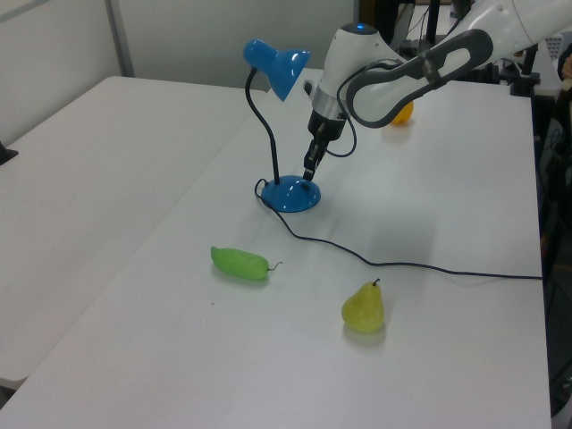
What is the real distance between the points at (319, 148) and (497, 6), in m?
0.427
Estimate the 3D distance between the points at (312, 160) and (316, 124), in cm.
7.4
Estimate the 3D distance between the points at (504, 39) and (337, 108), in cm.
32.8
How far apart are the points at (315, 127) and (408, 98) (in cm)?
24.3
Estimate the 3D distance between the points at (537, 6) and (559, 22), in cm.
4.4
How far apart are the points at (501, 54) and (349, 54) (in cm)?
26.4
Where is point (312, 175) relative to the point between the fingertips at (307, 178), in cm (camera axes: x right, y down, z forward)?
0.9, -0.5, -1.7
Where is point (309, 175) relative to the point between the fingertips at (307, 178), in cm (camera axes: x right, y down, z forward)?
0.3, -0.4, -2.3
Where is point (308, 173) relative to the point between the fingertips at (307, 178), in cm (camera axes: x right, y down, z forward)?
0.1, -0.8, -2.5
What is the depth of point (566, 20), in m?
0.844
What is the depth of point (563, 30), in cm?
87.4
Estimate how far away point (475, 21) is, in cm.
87.3
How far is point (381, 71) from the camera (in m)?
0.952
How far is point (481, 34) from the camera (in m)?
0.863
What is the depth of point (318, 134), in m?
1.125
